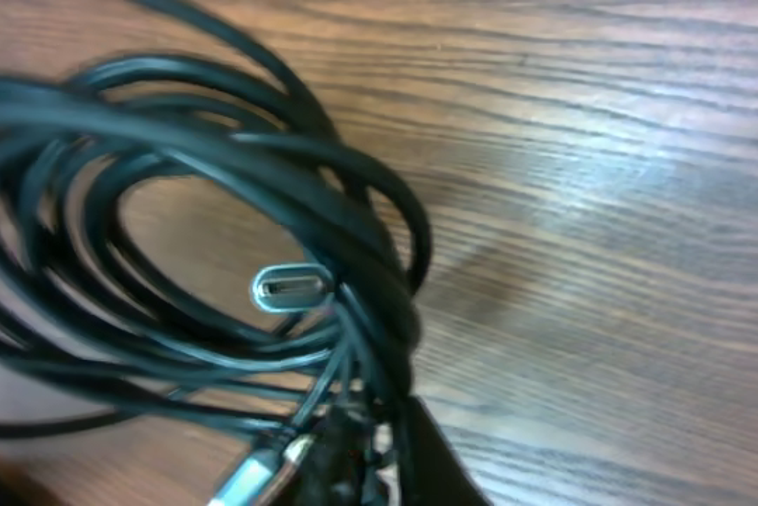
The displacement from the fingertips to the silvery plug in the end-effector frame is 2.2 centimeters to the left, 2.2 centimeters up and 1.6 centimeters forward.
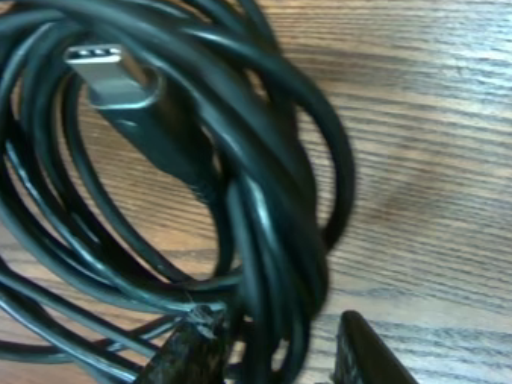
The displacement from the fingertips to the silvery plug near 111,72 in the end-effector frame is 2.7 centimeters to the left, 5.1 centimeters up and 0.2 centimeters forward.
